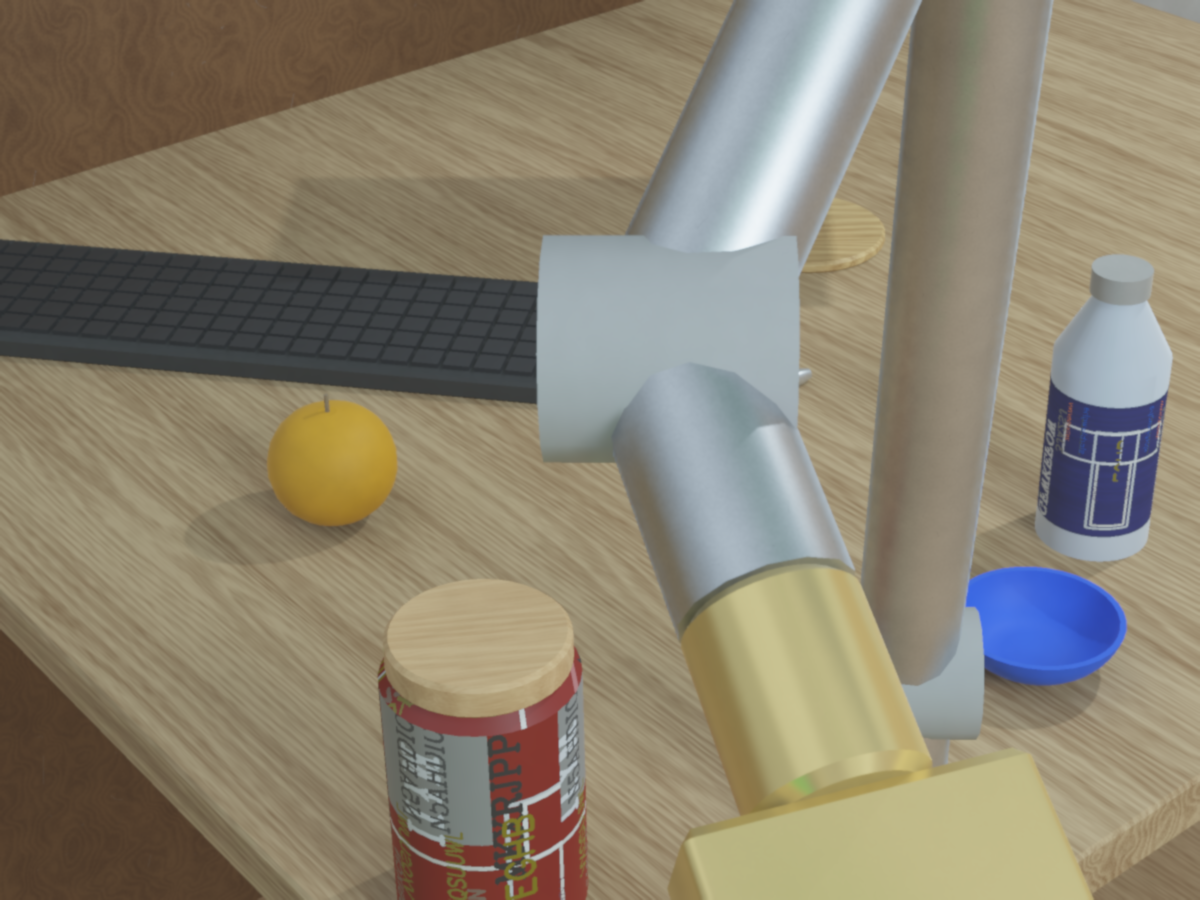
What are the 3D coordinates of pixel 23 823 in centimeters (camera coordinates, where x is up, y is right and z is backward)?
(-30.5, -47.1, -178.1)

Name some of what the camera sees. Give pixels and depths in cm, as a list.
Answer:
- bowl (1045,624): 107.8 cm
- bottle (1104,418): 108.7 cm

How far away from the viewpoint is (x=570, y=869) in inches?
35.07

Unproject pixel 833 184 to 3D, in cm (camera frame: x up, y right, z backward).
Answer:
(6.2, 5.5, -51.1)

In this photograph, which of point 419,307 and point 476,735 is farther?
point 419,307

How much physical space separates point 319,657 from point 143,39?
65.4cm

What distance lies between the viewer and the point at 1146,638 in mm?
1075

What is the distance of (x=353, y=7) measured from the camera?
5.457ft

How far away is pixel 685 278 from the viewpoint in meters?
0.486

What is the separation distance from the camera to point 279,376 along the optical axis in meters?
1.303

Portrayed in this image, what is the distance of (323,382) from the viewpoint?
1.299 m

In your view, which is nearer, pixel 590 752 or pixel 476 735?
pixel 476 735

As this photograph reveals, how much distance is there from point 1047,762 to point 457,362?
45.5cm

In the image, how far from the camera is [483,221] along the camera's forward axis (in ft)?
4.887

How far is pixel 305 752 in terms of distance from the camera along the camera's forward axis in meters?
1.012

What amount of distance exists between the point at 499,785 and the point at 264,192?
2.572ft

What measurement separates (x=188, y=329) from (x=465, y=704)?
0.567m

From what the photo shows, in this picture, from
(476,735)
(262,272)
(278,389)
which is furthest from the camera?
(262,272)
